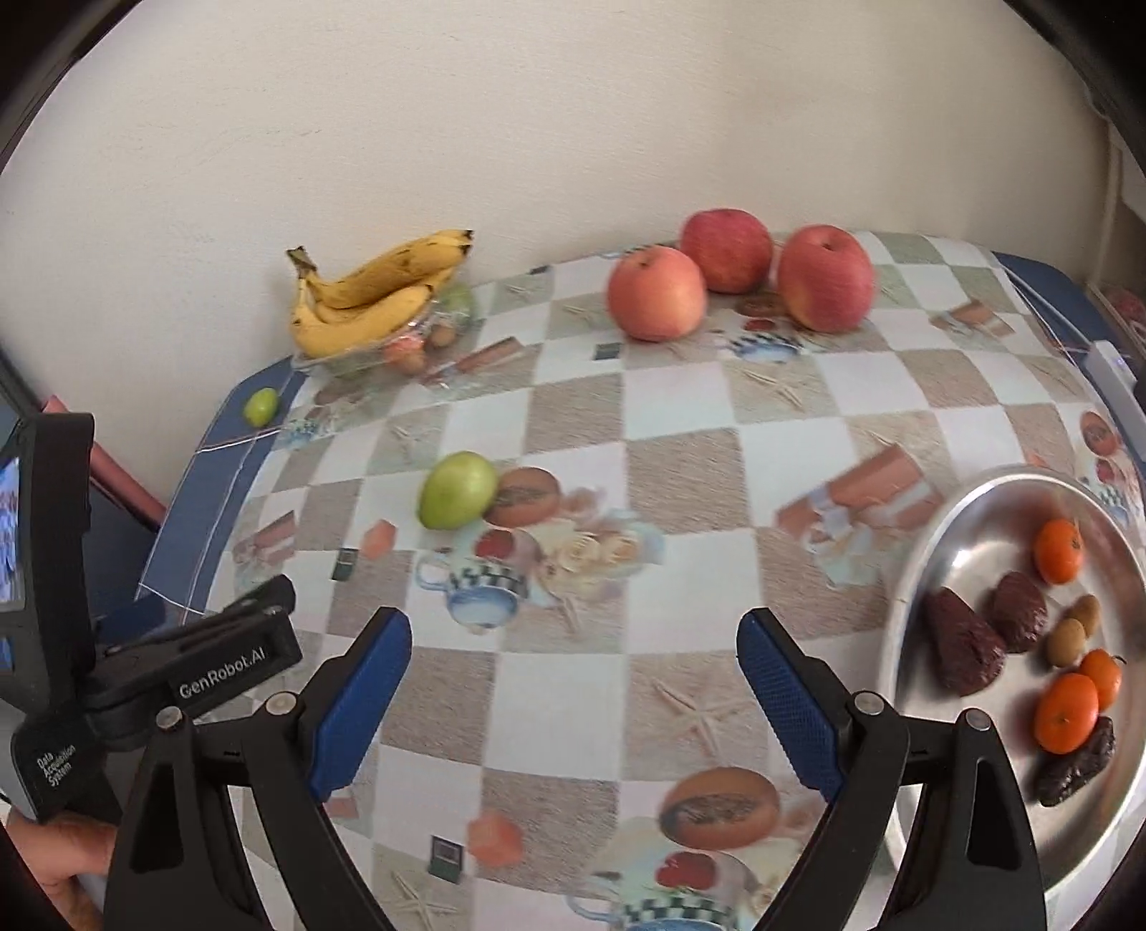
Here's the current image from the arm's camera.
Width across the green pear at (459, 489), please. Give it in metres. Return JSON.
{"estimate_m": 0.039}

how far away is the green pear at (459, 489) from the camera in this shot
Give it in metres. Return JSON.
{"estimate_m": 0.246}

